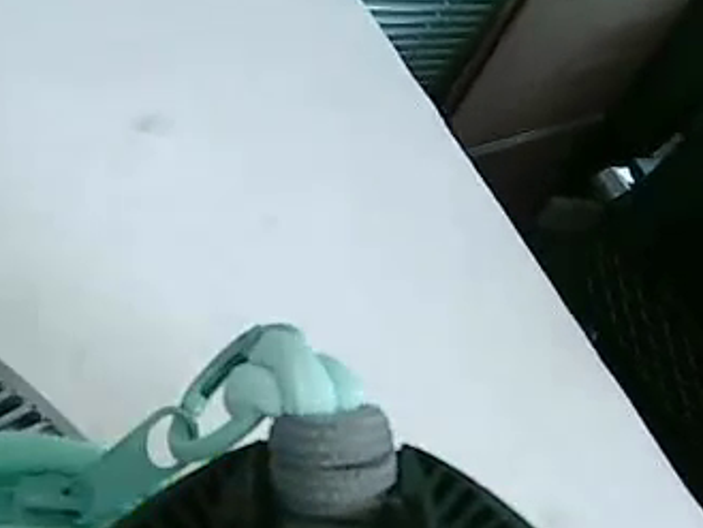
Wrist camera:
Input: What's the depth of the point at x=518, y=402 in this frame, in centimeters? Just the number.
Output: 48.5
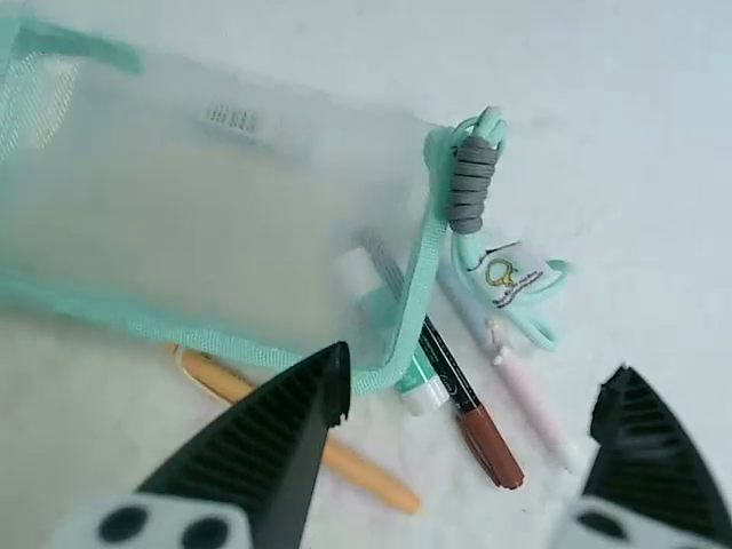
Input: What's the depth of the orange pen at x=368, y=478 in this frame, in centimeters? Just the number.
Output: 23.0
